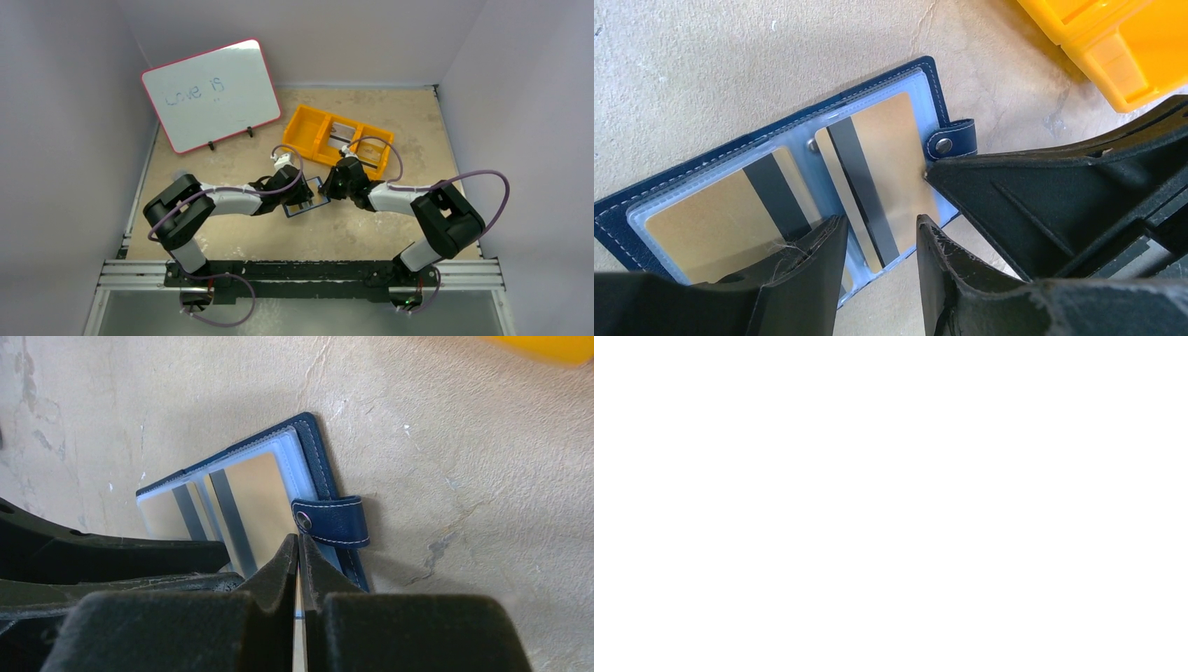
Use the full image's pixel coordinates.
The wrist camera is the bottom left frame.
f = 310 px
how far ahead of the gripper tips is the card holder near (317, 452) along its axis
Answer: approximately 1.0 inches
